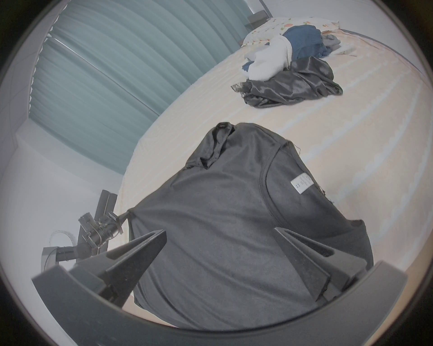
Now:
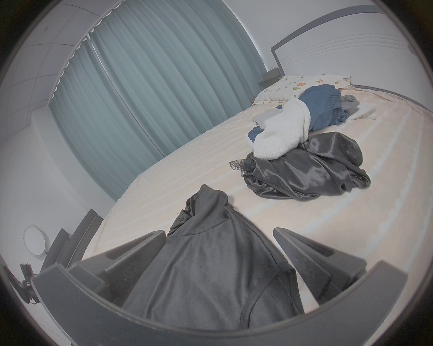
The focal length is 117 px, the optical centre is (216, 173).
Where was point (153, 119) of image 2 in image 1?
[139, 81]
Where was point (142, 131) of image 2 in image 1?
[131, 97]
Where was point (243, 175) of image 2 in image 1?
[243, 96]
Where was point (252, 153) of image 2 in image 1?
[247, 79]
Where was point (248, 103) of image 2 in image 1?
[237, 46]
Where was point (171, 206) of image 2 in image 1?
[184, 140]
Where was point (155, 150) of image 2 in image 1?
[149, 112]
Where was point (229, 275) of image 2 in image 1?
[247, 157]
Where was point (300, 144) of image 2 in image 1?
[285, 67]
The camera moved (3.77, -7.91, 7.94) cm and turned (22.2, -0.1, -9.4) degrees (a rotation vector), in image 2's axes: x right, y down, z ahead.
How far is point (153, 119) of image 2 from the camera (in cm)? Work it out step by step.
Same point in image 1: (139, 81)
Lens distortion: too large to triangulate
Depth ≈ 128.8 cm
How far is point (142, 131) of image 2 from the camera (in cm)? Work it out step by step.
Same point in image 1: (131, 97)
Lens distortion: too large to triangulate
Depth ≈ 135.1 cm
